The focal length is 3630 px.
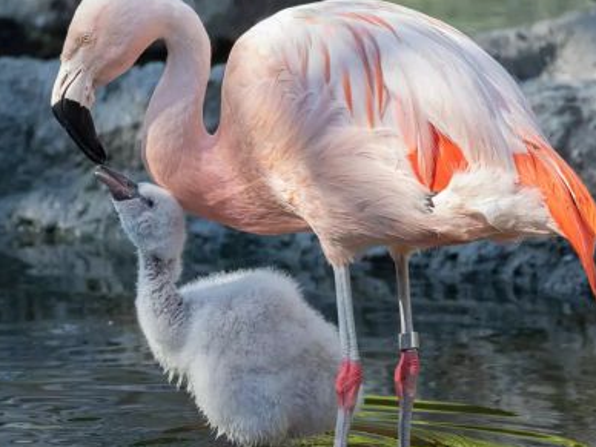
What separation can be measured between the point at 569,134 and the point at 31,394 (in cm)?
369

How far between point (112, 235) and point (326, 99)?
6098 mm

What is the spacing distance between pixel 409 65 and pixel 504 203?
56cm

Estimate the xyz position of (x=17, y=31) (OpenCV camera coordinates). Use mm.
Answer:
(-1250, -856, 16189)

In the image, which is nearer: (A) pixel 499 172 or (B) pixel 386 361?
(A) pixel 499 172

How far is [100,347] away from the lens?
35.7 ft

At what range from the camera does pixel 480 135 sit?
307 inches

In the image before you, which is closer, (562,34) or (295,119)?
(295,119)

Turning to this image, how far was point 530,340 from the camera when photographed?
11048mm

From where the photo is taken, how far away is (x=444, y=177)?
796 cm

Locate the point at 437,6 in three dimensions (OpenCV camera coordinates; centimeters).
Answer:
(85, -133, 2228)

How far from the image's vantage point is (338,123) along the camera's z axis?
8158mm

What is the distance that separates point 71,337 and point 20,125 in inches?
149

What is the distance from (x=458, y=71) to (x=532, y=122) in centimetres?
20

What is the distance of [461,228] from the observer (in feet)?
25.9

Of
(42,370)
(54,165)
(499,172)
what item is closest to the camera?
(499,172)

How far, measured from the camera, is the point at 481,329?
11297 millimetres

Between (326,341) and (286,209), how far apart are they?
1.59ft

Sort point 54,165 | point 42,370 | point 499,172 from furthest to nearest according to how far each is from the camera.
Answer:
point 54,165, point 42,370, point 499,172

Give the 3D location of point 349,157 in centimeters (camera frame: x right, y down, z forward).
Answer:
(11, -15, 810)

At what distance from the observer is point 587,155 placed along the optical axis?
1271 cm

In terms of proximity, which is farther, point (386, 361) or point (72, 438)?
point (386, 361)

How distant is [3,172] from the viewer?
14.9m
